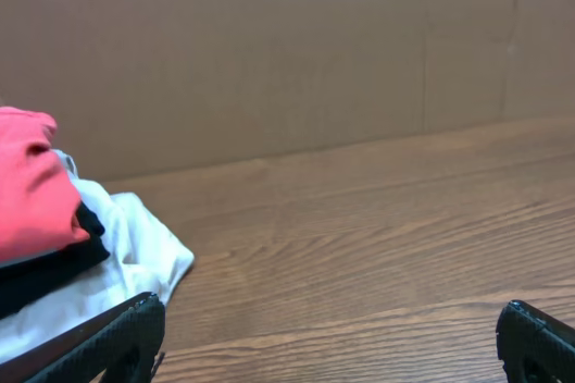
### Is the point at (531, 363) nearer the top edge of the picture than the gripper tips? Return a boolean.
False.

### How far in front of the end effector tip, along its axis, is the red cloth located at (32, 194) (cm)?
14.3 centimeters in the pointing direction.

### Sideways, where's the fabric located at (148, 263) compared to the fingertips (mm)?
For the fabric located at (148, 263): 180 millimeters to the left.

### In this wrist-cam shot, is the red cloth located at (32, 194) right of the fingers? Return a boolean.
false

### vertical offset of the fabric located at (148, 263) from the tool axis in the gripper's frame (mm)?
The TCP, moving up or down in the tool frame to center on the fabric located at (148, 263), needs to go 143 millimeters down.

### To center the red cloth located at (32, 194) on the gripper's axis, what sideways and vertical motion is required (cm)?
To line the gripper up with the red cloth located at (32, 194) in its own frame, it should move 20.7 centimeters to the left and 3.7 centimeters down.

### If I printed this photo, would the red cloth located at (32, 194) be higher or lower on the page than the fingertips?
The red cloth located at (32, 194) is higher in the photo.

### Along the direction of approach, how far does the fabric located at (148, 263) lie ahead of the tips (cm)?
Around 20.3 centimeters to go.

